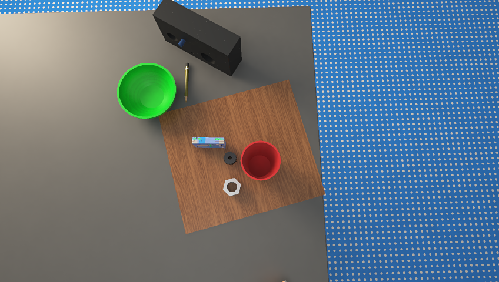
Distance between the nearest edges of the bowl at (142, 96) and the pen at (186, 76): 2.4 cm
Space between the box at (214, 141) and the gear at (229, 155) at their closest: 1.2 cm
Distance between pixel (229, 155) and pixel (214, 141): 4.6 cm
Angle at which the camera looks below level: 78°
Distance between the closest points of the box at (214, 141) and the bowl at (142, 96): 8.0 cm
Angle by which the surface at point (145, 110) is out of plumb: 56°
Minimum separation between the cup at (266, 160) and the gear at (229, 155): 2.1 cm
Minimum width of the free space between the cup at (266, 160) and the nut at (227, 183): 2.6 cm
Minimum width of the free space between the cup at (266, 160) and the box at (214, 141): 4.7 cm
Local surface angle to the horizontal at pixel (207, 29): 0°
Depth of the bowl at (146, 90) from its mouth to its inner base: 3.8 cm
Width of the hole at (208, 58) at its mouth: 3.5 cm
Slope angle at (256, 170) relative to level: 0°
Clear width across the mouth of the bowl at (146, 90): 11.1 cm
